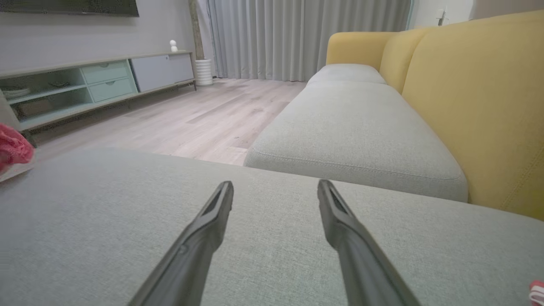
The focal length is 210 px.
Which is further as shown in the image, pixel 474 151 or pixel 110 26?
pixel 110 26

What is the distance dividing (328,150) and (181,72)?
2.742 metres

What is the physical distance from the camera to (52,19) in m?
1.617

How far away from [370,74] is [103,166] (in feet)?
6.053

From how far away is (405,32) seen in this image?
1.631 meters

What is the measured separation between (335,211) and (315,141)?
19.79 inches

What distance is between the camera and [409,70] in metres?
1.205

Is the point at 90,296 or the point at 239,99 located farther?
the point at 239,99

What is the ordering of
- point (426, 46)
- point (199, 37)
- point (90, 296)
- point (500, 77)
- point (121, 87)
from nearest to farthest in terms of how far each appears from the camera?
1. point (90, 296)
2. point (500, 77)
3. point (426, 46)
4. point (121, 87)
5. point (199, 37)

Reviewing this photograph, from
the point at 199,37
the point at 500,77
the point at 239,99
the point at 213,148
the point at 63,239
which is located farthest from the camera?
the point at 199,37

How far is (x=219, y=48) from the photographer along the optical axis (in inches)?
144.43

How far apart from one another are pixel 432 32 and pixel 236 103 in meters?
1.772

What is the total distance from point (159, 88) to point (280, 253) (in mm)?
2689

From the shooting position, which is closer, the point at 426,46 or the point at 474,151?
the point at 474,151

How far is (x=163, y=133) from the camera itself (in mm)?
1604

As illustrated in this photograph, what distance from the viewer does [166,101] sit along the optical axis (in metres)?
2.462

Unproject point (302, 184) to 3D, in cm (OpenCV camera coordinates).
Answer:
(5.5, 2.6, 37.6)

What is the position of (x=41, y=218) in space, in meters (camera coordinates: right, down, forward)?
(-0.343, 0.073, 0.294)

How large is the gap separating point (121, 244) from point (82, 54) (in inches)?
102.00

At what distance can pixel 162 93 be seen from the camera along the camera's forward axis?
284.4 cm

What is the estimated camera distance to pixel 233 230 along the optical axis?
0.264 m

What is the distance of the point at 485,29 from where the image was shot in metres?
0.559

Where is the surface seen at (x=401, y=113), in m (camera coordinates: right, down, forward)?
(0.473, -0.208, 0.759)
